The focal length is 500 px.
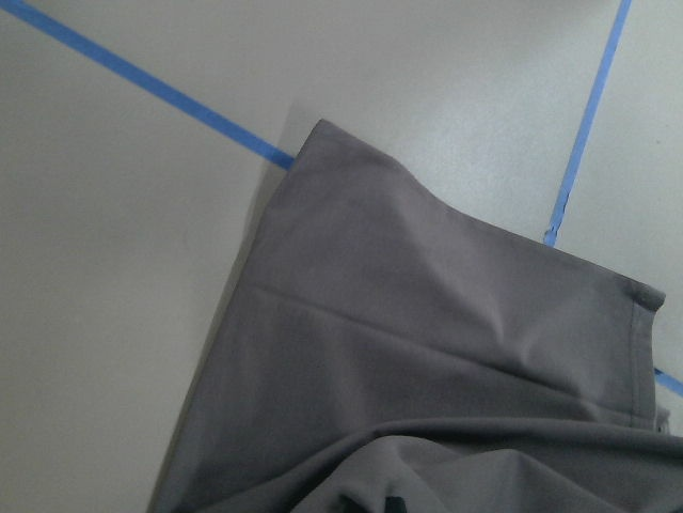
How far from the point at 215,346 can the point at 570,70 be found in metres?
0.351

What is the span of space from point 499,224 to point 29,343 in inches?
11.82

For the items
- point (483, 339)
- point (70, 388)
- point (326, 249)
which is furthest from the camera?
point (483, 339)

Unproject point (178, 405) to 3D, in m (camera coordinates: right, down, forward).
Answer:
(-0.089, 0.080, 0.271)

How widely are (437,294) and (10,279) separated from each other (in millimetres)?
243

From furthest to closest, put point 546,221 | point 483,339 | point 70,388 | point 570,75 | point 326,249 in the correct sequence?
point 570,75, point 546,221, point 483,339, point 326,249, point 70,388

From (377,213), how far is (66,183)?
0.587 feet

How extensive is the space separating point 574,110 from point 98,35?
34.8 cm

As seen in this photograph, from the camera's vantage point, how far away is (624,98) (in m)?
0.422

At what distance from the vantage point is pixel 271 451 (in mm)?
278

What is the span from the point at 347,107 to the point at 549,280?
0.191 metres

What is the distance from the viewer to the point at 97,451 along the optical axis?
0.255 metres

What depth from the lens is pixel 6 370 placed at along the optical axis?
24.7 cm

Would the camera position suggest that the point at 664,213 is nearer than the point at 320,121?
No

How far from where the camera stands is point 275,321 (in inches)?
11.51

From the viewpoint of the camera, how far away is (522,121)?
0.379 metres

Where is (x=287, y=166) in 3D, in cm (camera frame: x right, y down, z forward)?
(-3.4, -5.8, 31.0)

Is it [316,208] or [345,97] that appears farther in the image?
[345,97]

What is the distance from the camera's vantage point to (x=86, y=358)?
10.22 inches

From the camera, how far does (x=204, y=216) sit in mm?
289

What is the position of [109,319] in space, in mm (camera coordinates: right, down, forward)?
(-124, 32, 265)

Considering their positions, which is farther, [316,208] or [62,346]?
[316,208]

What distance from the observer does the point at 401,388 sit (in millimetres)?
309
